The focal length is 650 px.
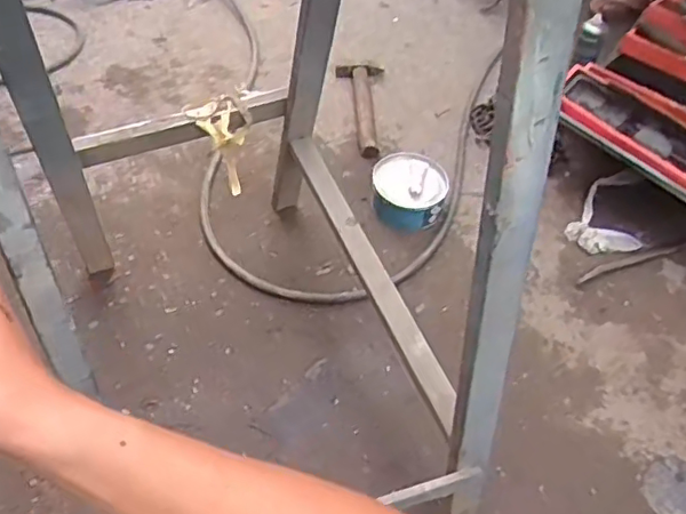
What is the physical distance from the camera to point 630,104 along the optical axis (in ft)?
4.132

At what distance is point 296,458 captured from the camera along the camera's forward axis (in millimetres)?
1023

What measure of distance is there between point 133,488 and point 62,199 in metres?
0.778

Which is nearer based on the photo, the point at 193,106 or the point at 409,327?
the point at 409,327

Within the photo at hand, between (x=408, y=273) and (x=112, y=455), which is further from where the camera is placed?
(x=408, y=273)

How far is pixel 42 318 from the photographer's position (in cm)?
45.3

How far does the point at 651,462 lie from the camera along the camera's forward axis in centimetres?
103.6

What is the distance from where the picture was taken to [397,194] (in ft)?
4.166

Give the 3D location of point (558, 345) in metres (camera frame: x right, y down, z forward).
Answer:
(0.382, 0.157, 1.157)

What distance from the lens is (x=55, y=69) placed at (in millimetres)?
1595

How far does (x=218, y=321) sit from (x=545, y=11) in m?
0.835

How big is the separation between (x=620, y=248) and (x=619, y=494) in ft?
1.619

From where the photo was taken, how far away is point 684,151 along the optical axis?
1238mm

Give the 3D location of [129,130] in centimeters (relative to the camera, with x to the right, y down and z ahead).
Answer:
(-32.3, -19.2, 99.1)

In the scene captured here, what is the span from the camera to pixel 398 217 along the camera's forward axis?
1283mm

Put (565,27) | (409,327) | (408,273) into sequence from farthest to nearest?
(408,273) > (409,327) > (565,27)

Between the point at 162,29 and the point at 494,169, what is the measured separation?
1.394 metres

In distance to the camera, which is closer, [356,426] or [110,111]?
[356,426]

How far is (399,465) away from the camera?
3.289 ft

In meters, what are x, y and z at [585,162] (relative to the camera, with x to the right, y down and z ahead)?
(0.513, -0.199, 1.378)

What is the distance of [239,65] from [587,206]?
0.869 metres

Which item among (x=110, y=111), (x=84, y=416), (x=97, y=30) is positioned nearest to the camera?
(x=84, y=416)

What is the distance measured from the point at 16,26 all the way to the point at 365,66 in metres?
0.959
